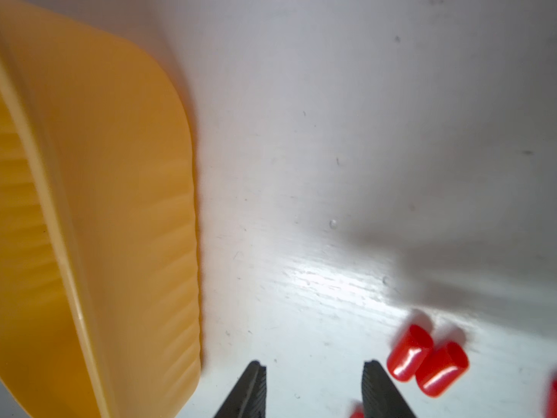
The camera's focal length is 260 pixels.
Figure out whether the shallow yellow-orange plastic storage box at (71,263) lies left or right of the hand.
left
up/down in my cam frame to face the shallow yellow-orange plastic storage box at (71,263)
up
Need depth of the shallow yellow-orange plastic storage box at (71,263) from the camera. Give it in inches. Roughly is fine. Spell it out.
three inches
